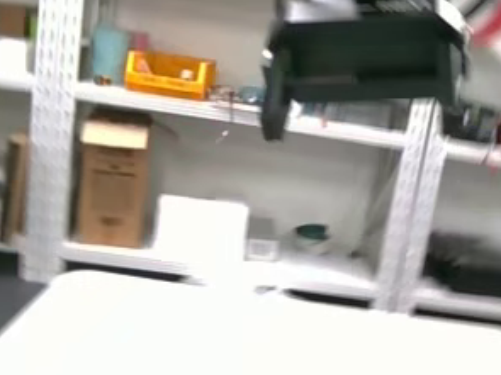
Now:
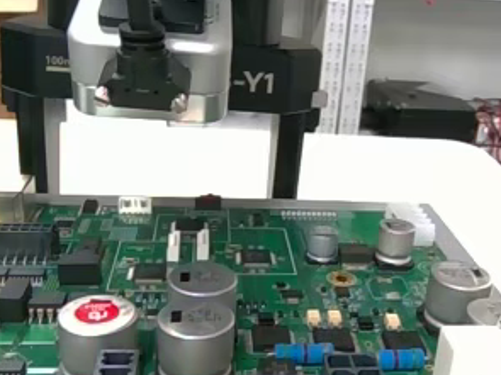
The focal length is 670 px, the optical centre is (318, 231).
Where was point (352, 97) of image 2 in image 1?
[416, 247]
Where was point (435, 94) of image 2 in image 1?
[493, 251]
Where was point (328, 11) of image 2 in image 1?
[400, 169]
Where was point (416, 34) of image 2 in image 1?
[480, 194]
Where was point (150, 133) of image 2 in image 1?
[250, 304]
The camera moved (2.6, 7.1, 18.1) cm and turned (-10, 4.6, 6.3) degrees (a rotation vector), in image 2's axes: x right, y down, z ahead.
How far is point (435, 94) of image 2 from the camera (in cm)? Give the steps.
Match in image 1: (493, 251)
Lens distortion: small
Corrected for the turn = (493, 251) rotated by (10, -4.6, -6.3) degrees = (433, 118)
Parallax in y = 118 - 94 = 24 px
Pixels from centre = 118 - 231 = -113 px
Depth = (focal length · move down - pixels from centre · move ahead) / parallax = (670 · 7.1 - (-113) · 18.1) / 24 = (4757 - (-2045.3)) / 24 = 6802.3 / 24 = 283.4 cm
